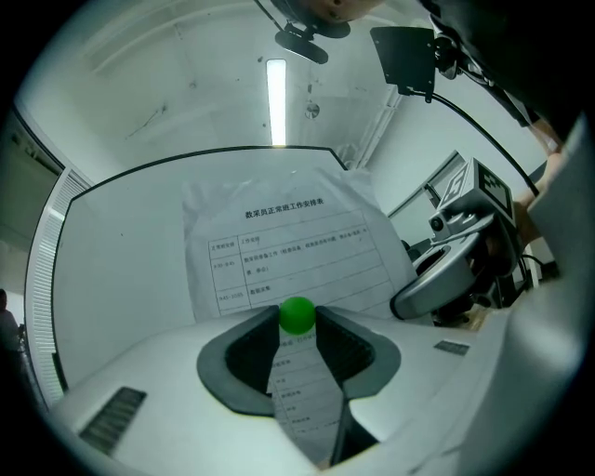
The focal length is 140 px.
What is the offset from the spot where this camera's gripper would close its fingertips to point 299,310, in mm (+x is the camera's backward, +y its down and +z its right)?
(8, 4, -6)

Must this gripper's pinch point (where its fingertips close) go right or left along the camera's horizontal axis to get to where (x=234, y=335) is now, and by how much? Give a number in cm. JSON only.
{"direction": "left", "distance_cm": 4.1}

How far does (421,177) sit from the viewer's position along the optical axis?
1.609m

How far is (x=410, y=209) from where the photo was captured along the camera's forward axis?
2.005 metres

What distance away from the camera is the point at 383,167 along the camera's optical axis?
2179 mm

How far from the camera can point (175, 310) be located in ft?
0.706

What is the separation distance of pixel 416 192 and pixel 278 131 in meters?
2.226

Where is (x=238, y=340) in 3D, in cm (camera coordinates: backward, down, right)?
(-5.8, 5.2, -2.9)

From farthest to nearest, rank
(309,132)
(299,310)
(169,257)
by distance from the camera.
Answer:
1. (309,132)
2. (169,257)
3. (299,310)

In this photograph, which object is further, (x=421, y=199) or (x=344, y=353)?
(x=421, y=199)

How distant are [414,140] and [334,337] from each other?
2.679 metres

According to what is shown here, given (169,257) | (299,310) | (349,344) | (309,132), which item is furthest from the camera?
(309,132)

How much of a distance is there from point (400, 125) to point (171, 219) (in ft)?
9.412

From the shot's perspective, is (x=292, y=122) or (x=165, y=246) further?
(x=292, y=122)

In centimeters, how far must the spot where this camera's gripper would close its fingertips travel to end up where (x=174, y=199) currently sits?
43.9

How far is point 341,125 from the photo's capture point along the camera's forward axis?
2.055m

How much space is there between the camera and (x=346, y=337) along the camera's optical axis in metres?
0.068

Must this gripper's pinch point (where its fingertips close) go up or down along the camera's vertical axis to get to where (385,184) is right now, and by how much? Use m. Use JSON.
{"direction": "up", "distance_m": 1.055}

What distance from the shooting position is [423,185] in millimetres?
1631

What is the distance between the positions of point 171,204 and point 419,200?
2.795 meters

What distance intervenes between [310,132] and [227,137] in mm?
1352

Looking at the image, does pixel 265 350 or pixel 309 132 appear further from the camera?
pixel 309 132

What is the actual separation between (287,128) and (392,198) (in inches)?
85.99

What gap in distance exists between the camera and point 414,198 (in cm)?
187.0

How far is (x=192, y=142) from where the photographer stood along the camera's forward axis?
1.600 meters

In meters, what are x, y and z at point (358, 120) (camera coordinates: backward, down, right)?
(-2.004, -2.156, 1.127)

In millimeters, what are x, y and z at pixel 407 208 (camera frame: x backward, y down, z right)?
(-2047, -507, 1928)
